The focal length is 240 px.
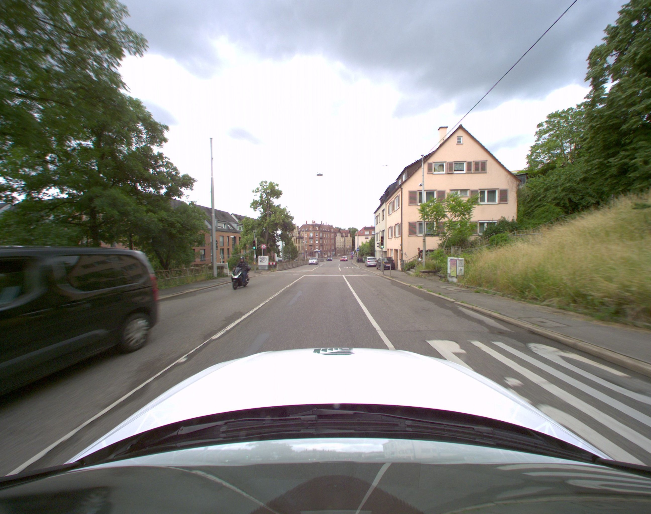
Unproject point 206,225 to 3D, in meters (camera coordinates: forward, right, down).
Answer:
(18.50, -9.36, -2.24)

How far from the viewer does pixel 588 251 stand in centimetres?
725

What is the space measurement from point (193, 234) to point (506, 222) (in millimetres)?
26012

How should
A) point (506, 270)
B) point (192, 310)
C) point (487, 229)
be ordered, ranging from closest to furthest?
1. point (192, 310)
2. point (506, 270)
3. point (487, 229)

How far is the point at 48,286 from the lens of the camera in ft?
10.9

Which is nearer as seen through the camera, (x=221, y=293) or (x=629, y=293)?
(x=629, y=293)

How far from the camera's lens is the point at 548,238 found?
46.3ft

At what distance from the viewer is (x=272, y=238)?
37.5m

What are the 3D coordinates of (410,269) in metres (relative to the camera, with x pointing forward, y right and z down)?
(22.18, 7.28, 1.21)

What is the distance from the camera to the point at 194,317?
6.65m

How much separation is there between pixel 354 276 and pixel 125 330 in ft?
53.6

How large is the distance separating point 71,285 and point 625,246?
13866mm

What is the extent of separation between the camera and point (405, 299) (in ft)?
29.2

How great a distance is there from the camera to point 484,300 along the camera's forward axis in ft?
27.2

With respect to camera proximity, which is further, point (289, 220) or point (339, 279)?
point (289, 220)

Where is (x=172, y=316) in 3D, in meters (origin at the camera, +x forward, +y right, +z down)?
(5.08, -3.28, 1.26)

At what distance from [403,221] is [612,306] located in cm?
1876

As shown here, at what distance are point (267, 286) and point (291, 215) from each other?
88.5 ft

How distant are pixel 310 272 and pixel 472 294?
666 inches

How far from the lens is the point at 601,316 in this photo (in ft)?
17.9

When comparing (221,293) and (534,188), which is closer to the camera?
(221,293)

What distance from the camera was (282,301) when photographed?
855cm

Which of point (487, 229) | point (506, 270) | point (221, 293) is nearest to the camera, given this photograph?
point (506, 270)
